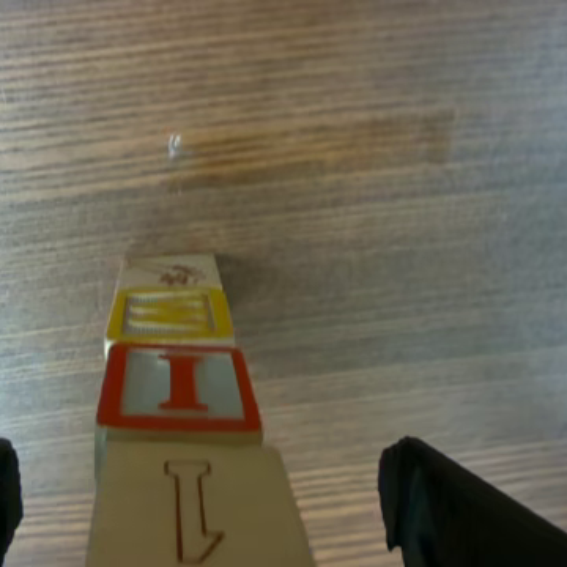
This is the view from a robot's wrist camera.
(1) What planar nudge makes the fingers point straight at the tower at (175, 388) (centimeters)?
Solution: The in-plane displacement between the gripper axis and the tower at (175, 388) amounts to 0.6 centimeters left and 1.1 centimeters up.
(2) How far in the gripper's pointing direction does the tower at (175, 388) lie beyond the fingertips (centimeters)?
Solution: Looking down the gripper's axis, the fingertips are behind the tower at (175, 388) by 0.8 centimeters.
